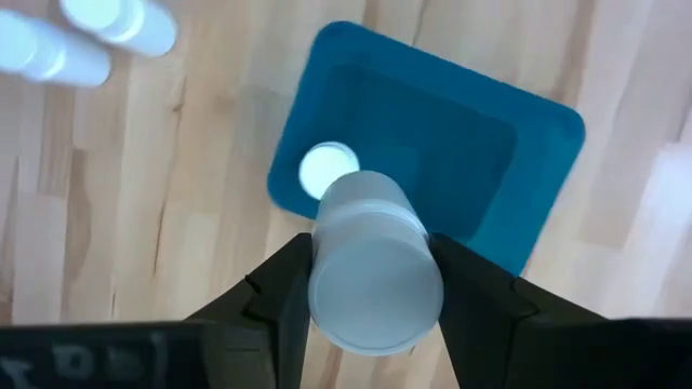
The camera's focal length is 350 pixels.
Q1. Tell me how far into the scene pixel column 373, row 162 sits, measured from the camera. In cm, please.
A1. 29.7 centimeters.

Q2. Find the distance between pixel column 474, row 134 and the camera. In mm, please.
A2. 292 millimeters.

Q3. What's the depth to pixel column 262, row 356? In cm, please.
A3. 5.6 centimeters.

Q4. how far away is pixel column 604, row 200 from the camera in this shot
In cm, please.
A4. 30.1 centimeters.

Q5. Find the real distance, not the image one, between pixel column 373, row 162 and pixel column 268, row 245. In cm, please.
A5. 11.8 centimeters.

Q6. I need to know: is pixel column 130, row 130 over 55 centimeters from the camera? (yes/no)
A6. No.

